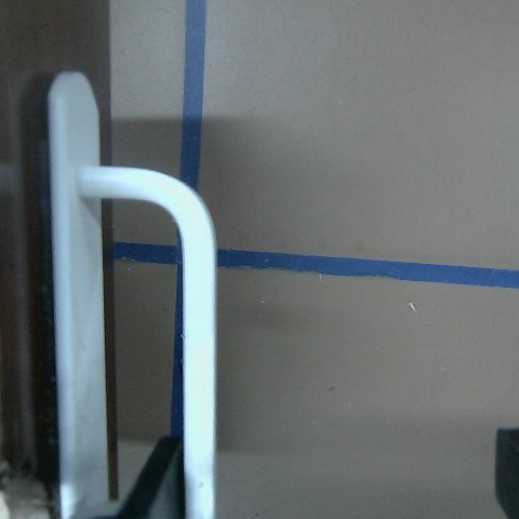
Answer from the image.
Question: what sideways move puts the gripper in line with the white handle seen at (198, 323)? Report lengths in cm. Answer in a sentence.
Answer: The off-center distance of the white handle seen at (198, 323) from the gripper centerline is 3.9 centimetres left.

